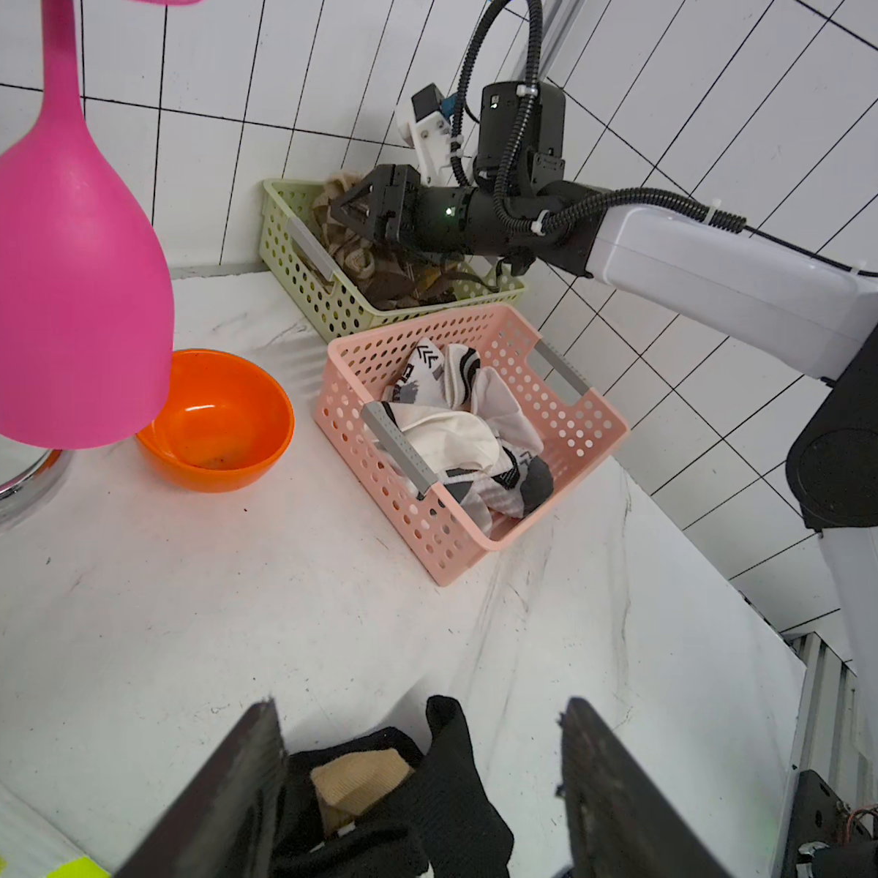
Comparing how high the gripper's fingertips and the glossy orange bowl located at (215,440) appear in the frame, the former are lower.
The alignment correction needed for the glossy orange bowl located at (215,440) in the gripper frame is 5.8 inches left and 3.4 inches down.
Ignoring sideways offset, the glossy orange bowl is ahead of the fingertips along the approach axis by 11.1 inches.
